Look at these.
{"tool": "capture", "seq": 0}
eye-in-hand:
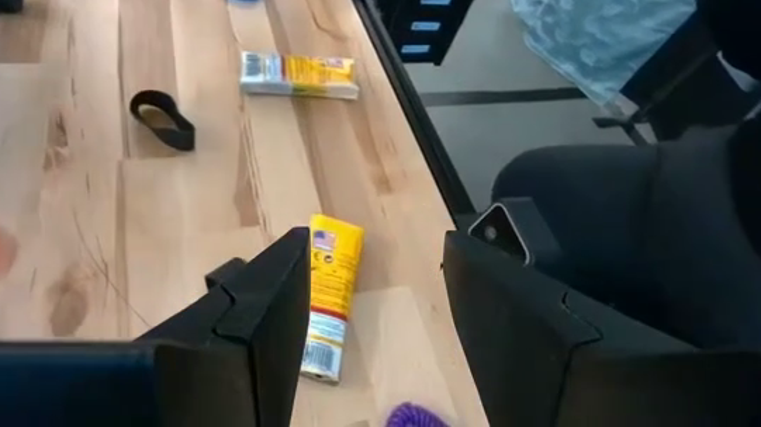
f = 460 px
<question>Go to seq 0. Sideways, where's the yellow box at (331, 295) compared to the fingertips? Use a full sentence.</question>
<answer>I need to move sideways to line up with the yellow box at (331, 295), and the move is 1.3 cm to the left.</answer>
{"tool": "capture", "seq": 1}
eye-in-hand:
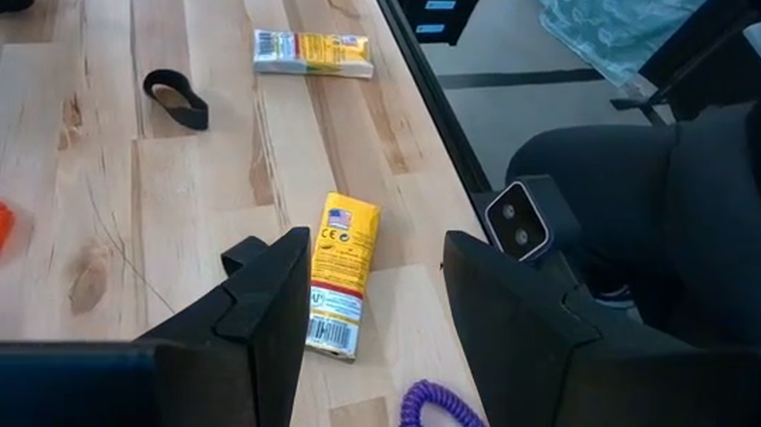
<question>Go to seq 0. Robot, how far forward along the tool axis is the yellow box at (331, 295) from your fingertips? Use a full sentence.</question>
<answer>Depth-wise, along the approach, the yellow box at (331, 295) lies in front of the fingers by 12.7 cm.</answer>
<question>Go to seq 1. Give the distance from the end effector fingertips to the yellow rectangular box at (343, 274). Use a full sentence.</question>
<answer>The gap from the gripper tips to the yellow rectangular box at (343, 274) is around 15.5 cm.</answer>
